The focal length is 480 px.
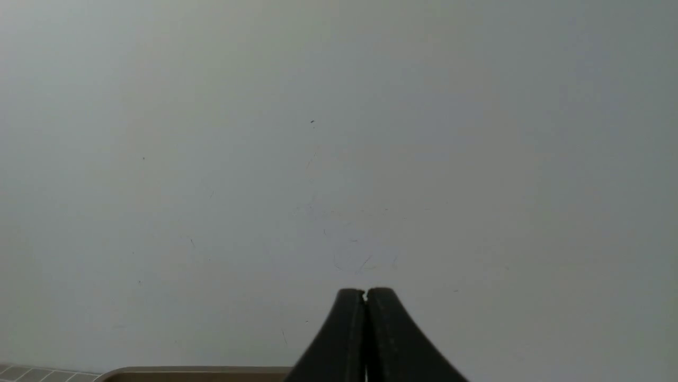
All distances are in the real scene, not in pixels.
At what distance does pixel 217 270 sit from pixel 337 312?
620mm

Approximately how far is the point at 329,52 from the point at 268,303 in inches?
13.93

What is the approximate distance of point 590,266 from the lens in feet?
1.868

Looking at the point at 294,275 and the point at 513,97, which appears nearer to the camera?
the point at 513,97

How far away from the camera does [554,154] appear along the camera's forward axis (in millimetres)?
542

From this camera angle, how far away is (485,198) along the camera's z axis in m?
0.574

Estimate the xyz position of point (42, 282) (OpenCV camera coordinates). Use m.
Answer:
(-0.478, 0.129, 0.751)

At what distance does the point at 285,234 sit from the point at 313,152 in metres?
0.122

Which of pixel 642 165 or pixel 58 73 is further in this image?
pixel 58 73

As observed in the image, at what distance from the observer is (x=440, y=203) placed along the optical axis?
1.928ft

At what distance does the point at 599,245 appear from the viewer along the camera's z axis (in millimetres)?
560

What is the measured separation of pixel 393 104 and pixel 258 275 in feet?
0.990

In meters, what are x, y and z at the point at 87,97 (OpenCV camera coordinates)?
(-0.354, -0.138, 0.652)

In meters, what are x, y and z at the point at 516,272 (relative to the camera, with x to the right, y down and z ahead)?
(0.205, 0.089, 0.593)

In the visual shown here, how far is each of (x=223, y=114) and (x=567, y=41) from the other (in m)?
0.410

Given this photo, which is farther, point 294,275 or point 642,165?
point 294,275

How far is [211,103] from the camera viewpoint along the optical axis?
61.8 cm

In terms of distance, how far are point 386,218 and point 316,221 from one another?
0.307 ft

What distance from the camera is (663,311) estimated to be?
56.5 centimetres

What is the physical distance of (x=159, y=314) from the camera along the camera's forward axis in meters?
0.727

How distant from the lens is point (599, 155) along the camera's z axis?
53.1 cm
